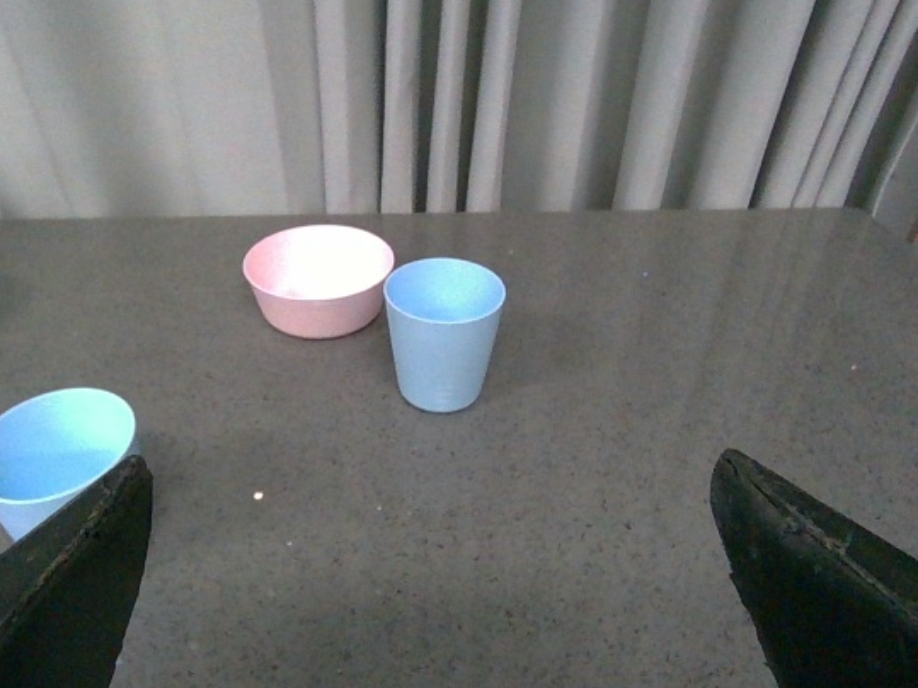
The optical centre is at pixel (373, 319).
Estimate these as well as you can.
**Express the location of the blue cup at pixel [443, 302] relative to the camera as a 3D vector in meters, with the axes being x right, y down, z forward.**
[0.049, -0.012, 0.472]

